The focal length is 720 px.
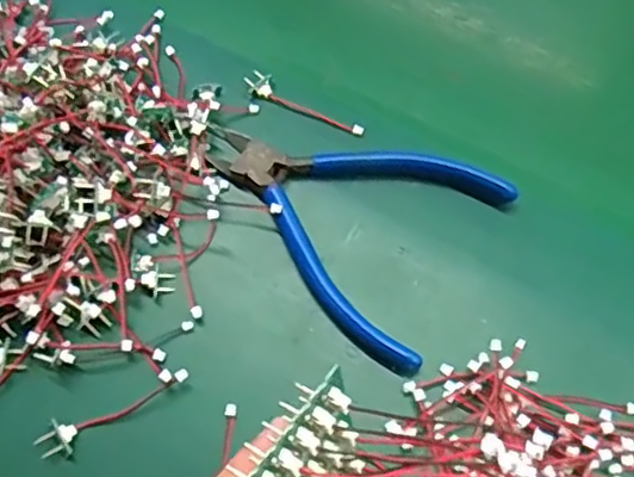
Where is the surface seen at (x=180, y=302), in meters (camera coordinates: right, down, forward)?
(-0.063, 0.029, 0.331)

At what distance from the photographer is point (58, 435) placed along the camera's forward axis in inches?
11.84

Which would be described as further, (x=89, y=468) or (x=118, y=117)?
(x=118, y=117)

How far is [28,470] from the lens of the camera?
11.75 inches

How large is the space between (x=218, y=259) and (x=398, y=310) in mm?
89

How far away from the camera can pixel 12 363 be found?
31.5 centimetres

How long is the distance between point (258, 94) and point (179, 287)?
113 mm

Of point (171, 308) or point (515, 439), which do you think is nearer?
point (515, 439)

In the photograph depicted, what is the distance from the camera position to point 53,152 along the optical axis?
336 mm

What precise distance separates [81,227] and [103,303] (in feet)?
0.117

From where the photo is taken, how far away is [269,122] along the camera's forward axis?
1.246 ft

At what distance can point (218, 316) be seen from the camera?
32.8cm

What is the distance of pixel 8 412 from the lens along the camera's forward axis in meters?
0.310

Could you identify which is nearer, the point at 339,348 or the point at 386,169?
the point at 339,348

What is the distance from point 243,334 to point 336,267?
5.3 cm

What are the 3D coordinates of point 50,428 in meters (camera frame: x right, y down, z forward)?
(-0.112, 0.080, 0.304)

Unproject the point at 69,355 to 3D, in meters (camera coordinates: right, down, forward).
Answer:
(-0.107, 0.051, 0.311)

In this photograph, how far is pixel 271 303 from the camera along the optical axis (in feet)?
1.083

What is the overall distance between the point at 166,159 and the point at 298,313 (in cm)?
10.0

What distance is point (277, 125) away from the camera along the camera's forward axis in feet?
1.250

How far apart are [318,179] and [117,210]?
98mm
